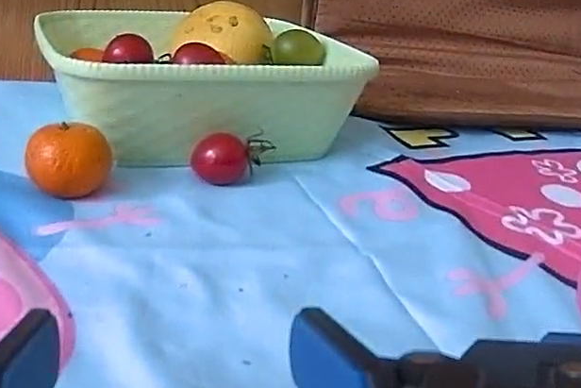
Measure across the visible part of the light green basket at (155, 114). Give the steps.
Actual span ~ 15.2 cm
Edges: (60, 88), (363, 88)
Span in pixels = 363 - 60 = 303 px
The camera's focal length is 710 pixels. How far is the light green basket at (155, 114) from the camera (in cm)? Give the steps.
Distance from the camera = focal length * actual span / span in pixels = 710 * 15.2 / 303 = 35.6 cm
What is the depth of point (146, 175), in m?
0.333
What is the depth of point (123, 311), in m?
0.231
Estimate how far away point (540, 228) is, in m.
0.305
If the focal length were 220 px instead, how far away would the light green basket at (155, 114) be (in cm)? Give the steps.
Distance from the camera = focal length * actual span / span in pixels = 220 * 15.2 / 303 = 11.0 cm
